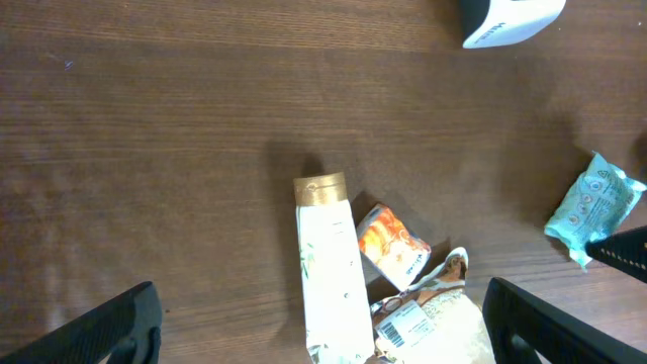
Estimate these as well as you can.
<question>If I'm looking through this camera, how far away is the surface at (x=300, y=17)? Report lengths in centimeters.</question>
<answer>32.6 cm</answer>
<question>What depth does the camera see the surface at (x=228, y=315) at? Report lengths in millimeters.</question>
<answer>317 mm</answer>
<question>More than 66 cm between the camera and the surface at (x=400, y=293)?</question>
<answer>No</answer>
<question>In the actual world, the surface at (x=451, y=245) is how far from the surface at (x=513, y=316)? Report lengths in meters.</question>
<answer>0.308 m</answer>
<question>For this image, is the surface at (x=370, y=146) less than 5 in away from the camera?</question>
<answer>No</answer>
